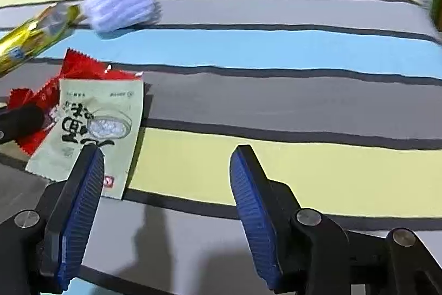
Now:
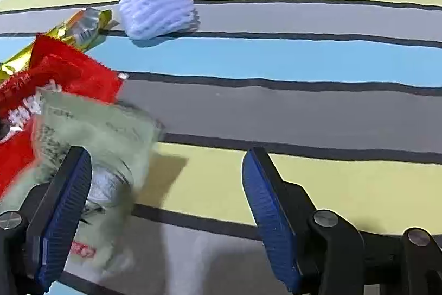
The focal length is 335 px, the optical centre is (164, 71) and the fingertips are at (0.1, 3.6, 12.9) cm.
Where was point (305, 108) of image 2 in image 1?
[251, 93]
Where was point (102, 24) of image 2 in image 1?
[71, 18]
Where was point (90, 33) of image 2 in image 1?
[58, 27]
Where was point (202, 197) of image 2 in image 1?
[165, 177]
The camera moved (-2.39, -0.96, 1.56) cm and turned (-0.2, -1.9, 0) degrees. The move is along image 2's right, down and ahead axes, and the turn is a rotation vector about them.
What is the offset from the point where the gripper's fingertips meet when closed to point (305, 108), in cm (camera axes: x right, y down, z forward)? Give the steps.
In image 1: (251, 93)
Lens distortion: too large to triangulate
Depth by eye ≈ 19.3 cm
Right of the camera ≈ 8.7 cm
Down from the camera ≈ 2.3 cm
From the fingertips = (right, down, depth) - fingertips = (8.7, 2.3, 19.3) - (0.1, 3.6, 12.9) = (8.6, -1.3, 6.4) cm
Would the fingertips close on that exact spot? no
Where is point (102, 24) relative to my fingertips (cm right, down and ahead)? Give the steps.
In image 1: (71, 18)
Lens distortion: too large to triangulate
Depth by eye ≈ 30.3 cm
Right of the camera = (x - centre x) * depth / focal length = (102 - 164) * 30.3 / 335 = -5.6 cm
Down from the camera = (y - centre y) * depth / focal length = (24 - 71) * 30.3 / 335 = -4.3 cm
From the fingertips = (right, down, depth) - fingertips = (-5.6, -4.3, 30.3) - (0.1, 3.6, 12.9) = (-5.7, -7.9, 17.4) cm
Would the fingertips close on that exact spot? no
